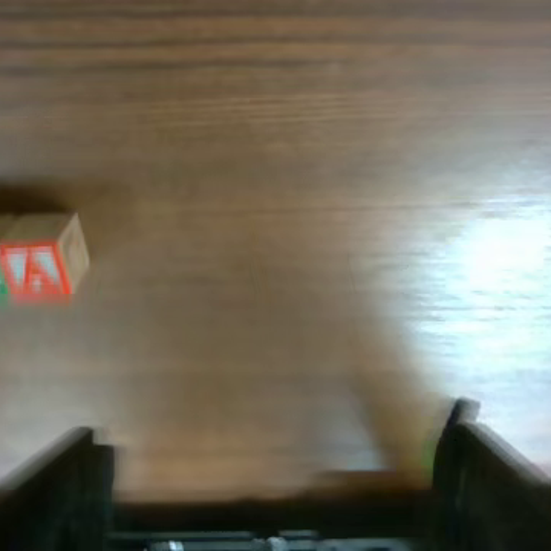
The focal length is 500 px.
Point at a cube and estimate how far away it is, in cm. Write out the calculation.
Pixel: (43, 259)
Edge pixels: (41, 214), (44, 298)
Size in the image = sqrt((44 - 41)**2 + (298 - 214)**2) = 84 px
True size ~ 4.0 cm
Depth = focal length * true size / size in the image = 500 * 4.0 / 84 = 23.8 cm
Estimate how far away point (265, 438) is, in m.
0.335
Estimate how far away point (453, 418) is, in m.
0.321
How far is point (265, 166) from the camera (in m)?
0.227
